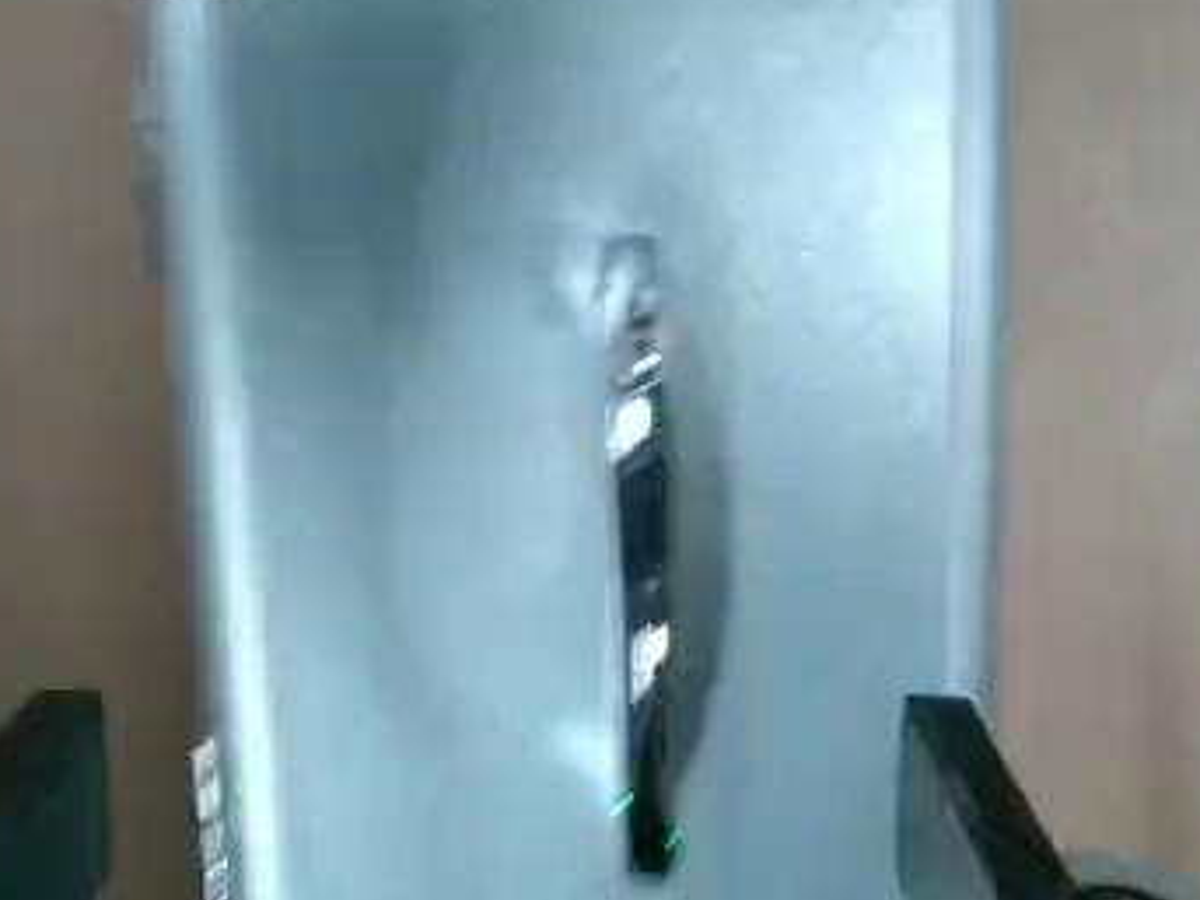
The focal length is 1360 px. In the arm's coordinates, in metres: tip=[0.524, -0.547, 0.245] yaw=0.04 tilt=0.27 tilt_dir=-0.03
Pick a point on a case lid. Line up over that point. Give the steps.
Case lid: pixel (439, 467)
Where the gripper would land: (412, 491)
Error right in the image: about 0.005 m
Error up in the image: about 0.004 m
Image right, in the arm's axes = (cos(yaw), sin(yaw)) = (cos(0.04), sin(0.04)) = (0.999, 0.040)
Image up, in the arm's axes = (-sin(yaw), cos(yaw)) = (-0.040, 0.999)
Move = error right * image right + error up * image up = 0.005 * (0.999, 0.040) + 0.004 * (-0.040, 0.999) = (0.005, 0.004) m
Target = tip + move = (0.524, -0.547) + (0.005, 0.004) = (0.529, -0.543) m
Length of the move = sqrt(0.005^2 + 0.004^2) = 0.006 m
Lined up before the move (within 0.02 m)? 0.006 < 0.02, so yes
